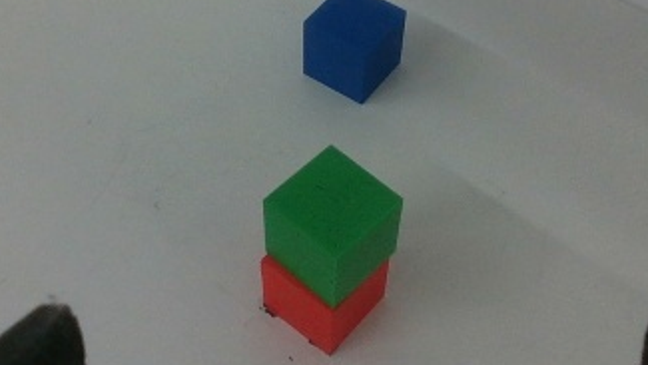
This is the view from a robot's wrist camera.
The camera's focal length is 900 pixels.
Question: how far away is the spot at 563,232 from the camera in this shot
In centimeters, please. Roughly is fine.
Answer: 56 cm.

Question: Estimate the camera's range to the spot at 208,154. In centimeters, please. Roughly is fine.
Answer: 58 cm.

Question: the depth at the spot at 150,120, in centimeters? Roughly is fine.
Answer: 59 cm.

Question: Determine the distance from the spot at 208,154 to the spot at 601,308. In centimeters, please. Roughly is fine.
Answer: 26 cm.

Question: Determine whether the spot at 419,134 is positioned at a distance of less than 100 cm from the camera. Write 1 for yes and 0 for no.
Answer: 1

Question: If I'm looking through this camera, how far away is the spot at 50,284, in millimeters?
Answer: 524 mm.

